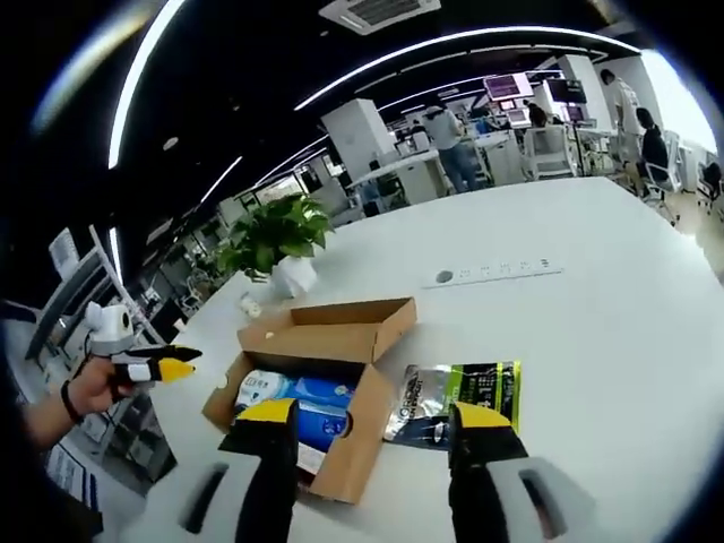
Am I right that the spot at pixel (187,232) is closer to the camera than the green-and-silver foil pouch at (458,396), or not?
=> No
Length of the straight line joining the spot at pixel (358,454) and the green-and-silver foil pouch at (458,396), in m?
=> Best guess: 0.138 m.
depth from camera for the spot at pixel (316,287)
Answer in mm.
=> 710 mm.
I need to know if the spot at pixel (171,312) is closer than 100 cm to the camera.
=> No
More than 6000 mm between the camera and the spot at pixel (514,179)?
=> No
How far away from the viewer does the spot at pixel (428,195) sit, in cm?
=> Approximately 289.9 cm.
